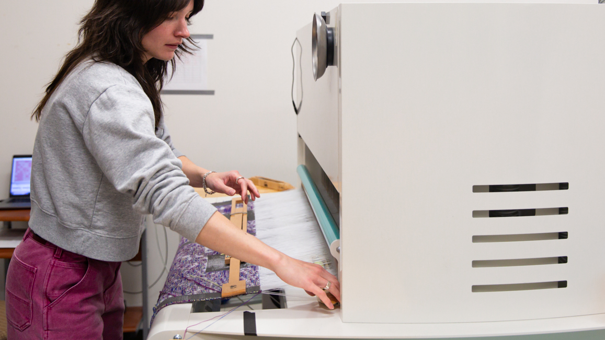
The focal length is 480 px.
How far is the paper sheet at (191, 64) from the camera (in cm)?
234.8
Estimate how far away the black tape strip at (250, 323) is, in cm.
83.9
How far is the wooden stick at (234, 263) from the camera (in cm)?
104.9
